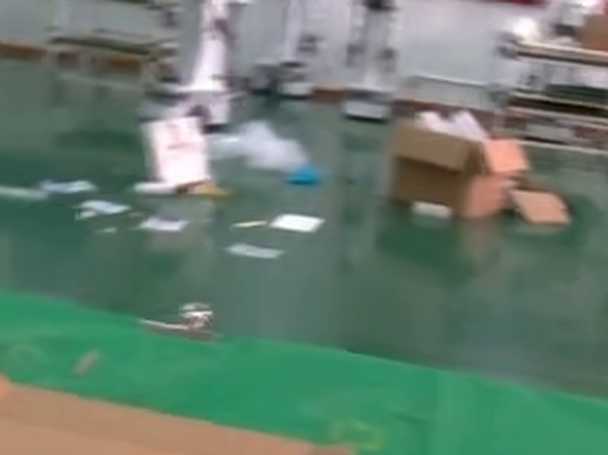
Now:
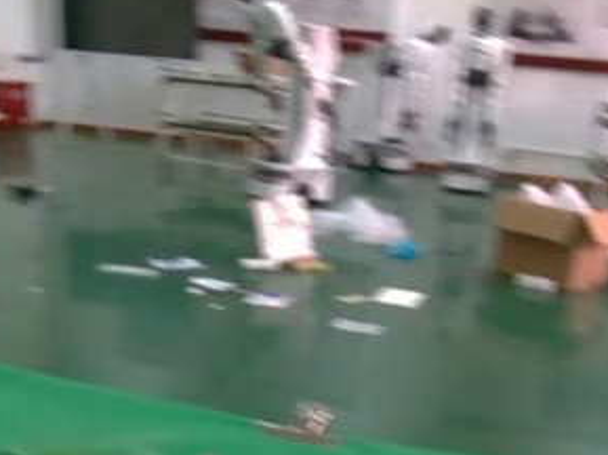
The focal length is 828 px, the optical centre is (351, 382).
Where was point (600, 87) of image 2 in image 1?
[499, 15]
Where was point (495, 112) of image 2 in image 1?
[395, 38]
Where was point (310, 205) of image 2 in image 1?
[206, 129]
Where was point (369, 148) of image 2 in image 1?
[268, 71]
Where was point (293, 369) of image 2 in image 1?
[190, 294]
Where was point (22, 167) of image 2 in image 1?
out of view
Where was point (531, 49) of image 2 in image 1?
out of view
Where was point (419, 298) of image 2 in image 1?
[318, 224]
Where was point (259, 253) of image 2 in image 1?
[155, 177]
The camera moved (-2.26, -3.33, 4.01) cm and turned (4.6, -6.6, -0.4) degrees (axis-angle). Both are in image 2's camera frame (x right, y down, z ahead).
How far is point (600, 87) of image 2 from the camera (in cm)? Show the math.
In image 1: (499, 15)
Lens distortion: small
Without the rotation = (499, 15) rotated by (-4.6, 6.6, 0.4) degrees = (596, 85)
Parallax in x = 596 − 600 = -4 px, too small to triangulate
Depth ≈ 559.5 cm
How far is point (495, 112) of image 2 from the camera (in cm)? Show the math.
In image 1: (395, 38)
Lens distortion: small
Without the rotation = (395, 38) rotated by (-4.6, 6.6, 0.4) degrees = (491, 110)
Parallax in x = 491 − 495 = -4 px, too small to triangulate
Depth ≈ 566.9 cm
